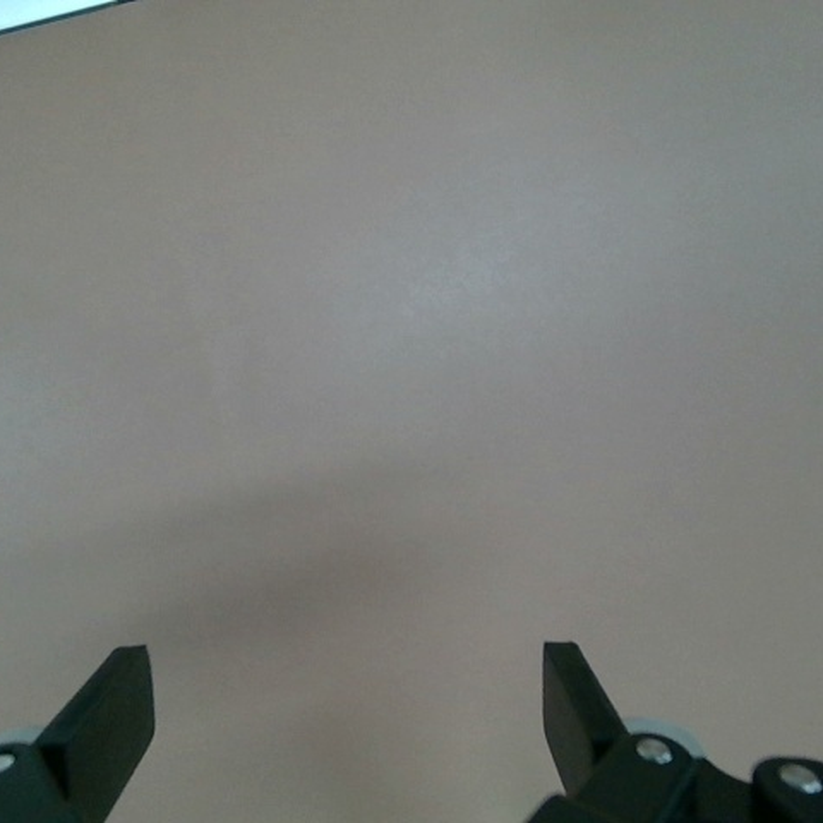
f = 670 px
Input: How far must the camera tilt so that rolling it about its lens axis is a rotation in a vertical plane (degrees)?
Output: About 86 degrees
